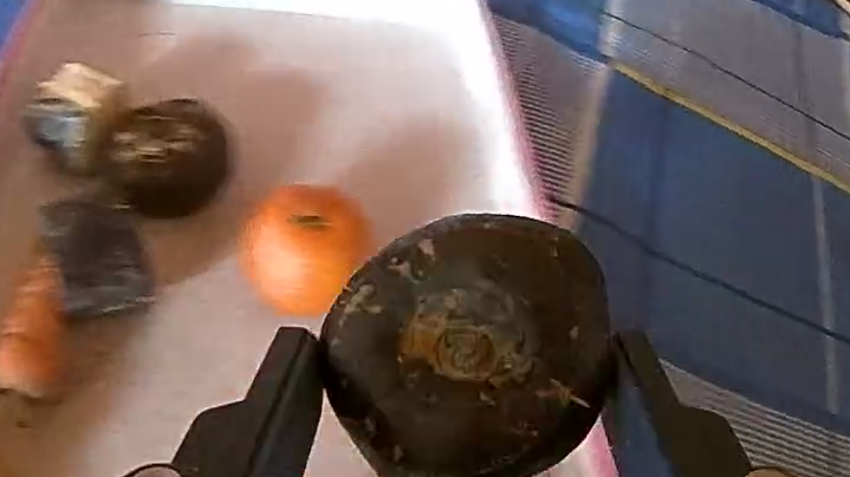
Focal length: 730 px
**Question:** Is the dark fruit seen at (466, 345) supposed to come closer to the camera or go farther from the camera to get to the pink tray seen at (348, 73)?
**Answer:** farther

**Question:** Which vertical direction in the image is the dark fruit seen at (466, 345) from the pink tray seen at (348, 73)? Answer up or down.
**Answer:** down

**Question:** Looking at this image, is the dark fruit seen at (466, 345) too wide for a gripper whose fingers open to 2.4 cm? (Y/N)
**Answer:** Y

